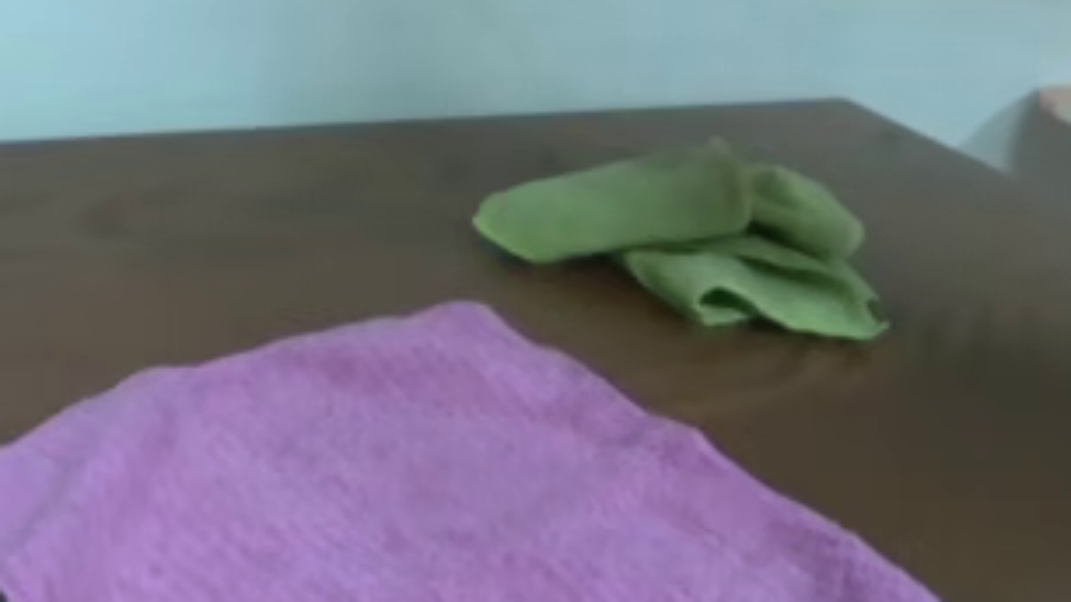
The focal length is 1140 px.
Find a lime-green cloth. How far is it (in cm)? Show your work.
Pixel: (729, 232)
Edge pixels: (558, 177), (874, 291)
Span in the image = √((874 - 558)² + (291 - 177)²) = 336 px
Real span ≈ 20.5 cm
Distance from the camera = focal length × real span / span in the image = 1140 × 20.5 / 336 = 69.6 cm
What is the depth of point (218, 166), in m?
0.682
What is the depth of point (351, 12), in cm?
75.6
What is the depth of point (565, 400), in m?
0.515
